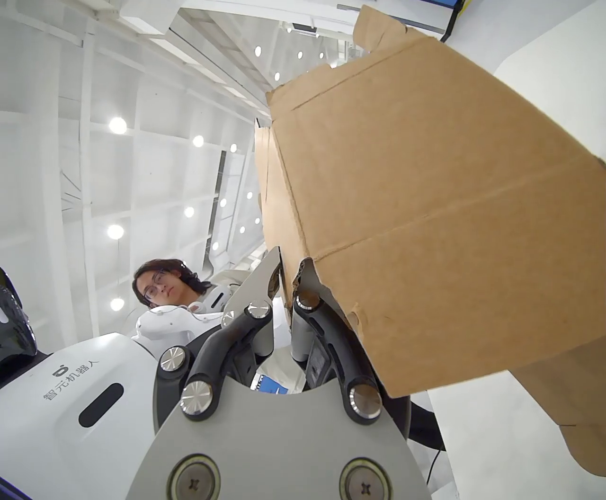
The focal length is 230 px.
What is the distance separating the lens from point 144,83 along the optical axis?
3061mm

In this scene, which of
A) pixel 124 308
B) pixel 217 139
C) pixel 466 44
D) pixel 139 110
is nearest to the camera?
pixel 466 44

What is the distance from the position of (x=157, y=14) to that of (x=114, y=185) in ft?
7.151

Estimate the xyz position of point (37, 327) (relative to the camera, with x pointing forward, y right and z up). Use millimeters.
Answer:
(2722, -3198, -1058)

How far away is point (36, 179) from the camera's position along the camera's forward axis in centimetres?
233.6

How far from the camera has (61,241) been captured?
8.899 feet

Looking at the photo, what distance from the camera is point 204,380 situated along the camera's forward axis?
6.3 cm

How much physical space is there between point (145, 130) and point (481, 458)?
4319mm

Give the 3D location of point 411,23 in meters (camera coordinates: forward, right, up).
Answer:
(2.309, 1.389, 2.496)

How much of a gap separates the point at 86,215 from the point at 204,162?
82.21 inches

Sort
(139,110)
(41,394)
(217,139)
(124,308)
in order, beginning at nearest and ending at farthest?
(41,394), (139,110), (124,308), (217,139)

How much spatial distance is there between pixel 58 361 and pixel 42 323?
12.465ft

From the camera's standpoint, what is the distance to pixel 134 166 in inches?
130.46

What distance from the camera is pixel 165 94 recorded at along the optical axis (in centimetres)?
337.1

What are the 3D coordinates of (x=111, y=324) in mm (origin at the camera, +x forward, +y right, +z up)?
(3711, -2923, -1322)

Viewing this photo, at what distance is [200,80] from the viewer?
3.771 m

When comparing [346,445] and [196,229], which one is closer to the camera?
[346,445]

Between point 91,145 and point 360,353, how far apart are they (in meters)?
3.908

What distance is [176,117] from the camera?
3.642 m

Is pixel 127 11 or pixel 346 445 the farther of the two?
pixel 127 11

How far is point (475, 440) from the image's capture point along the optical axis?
230 mm

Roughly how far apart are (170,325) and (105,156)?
351.9 centimetres
